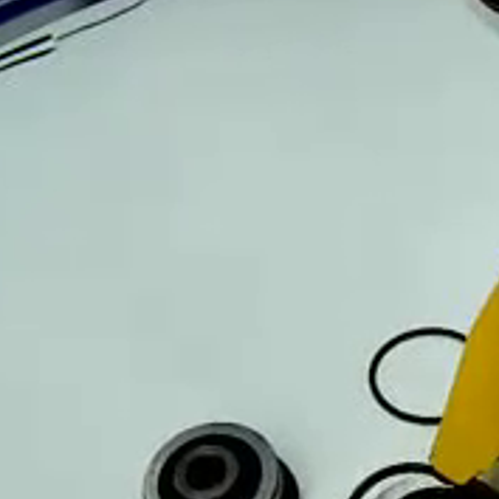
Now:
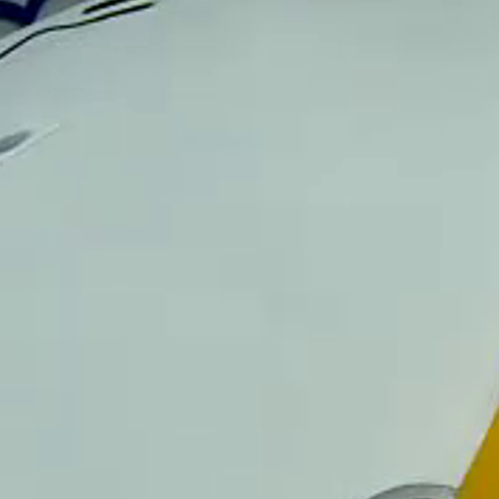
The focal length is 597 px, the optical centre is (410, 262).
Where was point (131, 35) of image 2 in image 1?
[43, 78]
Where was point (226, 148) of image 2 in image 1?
[111, 178]
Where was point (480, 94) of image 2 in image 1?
[333, 108]
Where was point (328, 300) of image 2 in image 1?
[182, 295]
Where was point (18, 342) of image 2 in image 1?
out of view
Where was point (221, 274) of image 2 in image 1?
[100, 284]
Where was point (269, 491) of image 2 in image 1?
[128, 443]
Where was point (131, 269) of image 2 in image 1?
[31, 287]
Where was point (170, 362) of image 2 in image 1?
[59, 356]
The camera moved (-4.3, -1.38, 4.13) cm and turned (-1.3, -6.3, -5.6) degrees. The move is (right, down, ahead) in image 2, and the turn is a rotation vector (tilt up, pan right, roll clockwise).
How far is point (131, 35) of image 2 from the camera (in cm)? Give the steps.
Same point in image 1: (43, 78)
Lens distortion: too large to triangulate
Depth by eye ≈ 61.6 cm
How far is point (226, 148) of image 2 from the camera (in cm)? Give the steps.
Same point in image 1: (111, 178)
Lens distortion: too large to triangulate
Depth by eye ≈ 32.9 cm
